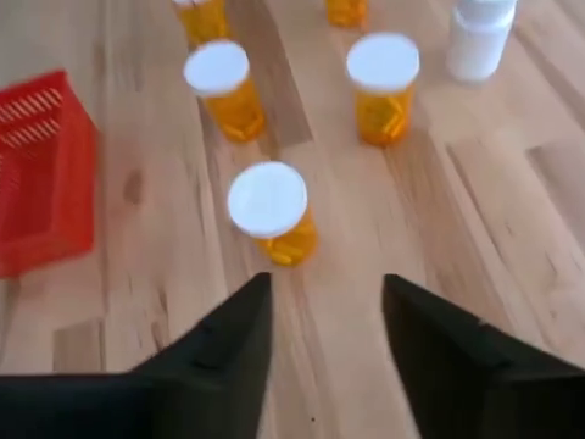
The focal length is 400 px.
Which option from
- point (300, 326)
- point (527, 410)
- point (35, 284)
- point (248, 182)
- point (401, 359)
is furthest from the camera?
point (35, 284)

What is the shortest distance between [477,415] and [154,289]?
0.840 feet

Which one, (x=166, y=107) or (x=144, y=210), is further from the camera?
(x=166, y=107)

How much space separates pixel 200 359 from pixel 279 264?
0.207 metres

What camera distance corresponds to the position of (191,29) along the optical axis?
0.343m

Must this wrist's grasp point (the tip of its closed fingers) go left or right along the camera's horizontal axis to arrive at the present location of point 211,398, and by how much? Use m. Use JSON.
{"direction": "left", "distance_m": 0.022}

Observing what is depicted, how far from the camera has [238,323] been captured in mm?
75

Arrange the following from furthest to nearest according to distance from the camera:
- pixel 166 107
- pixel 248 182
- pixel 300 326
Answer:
pixel 166 107 > pixel 300 326 > pixel 248 182

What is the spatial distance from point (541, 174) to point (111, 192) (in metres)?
0.323

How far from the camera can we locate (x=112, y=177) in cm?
33.4

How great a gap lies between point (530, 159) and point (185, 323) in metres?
0.260

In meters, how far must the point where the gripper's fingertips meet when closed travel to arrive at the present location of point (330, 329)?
0.147

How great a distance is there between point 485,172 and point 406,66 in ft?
0.306

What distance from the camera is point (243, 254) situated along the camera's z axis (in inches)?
11.04

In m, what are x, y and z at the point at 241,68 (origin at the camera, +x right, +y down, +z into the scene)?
(-0.034, -0.101, 0.266)

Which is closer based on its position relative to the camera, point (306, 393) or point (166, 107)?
point (306, 393)

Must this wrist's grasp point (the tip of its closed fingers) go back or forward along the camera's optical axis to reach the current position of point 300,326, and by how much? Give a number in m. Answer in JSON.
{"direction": "forward", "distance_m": 0.143}

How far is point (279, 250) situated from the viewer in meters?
0.242

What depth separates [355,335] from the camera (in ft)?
0.797

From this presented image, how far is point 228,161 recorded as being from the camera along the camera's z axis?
31.7 cm

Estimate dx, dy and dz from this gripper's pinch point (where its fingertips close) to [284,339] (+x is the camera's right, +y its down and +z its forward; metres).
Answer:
(-0.016, 0.057, 0.141)

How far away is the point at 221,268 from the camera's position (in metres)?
0.279

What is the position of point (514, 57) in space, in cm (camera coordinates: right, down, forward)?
(17.3, -12.6, 30.5)

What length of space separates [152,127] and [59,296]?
0.519 feet

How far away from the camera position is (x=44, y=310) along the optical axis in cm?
29.3

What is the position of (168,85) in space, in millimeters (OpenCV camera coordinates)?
(-115, -124, 367)

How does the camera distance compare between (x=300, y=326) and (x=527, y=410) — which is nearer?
(x=527, y=410)
